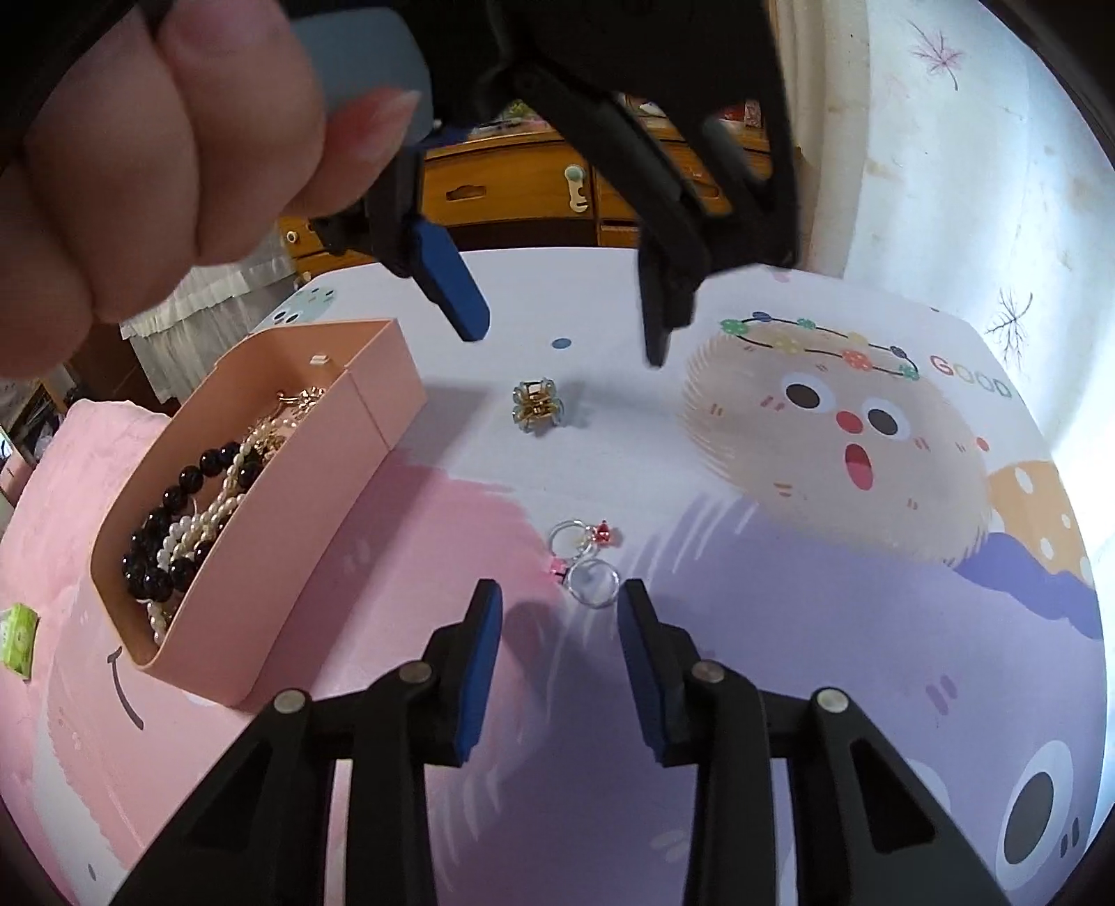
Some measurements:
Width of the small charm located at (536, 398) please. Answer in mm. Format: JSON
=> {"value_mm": 20}
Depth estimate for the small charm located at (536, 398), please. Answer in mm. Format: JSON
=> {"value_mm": 177}
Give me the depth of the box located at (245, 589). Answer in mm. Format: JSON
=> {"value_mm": 116}
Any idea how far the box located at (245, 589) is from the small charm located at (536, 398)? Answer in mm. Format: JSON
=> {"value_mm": 138}
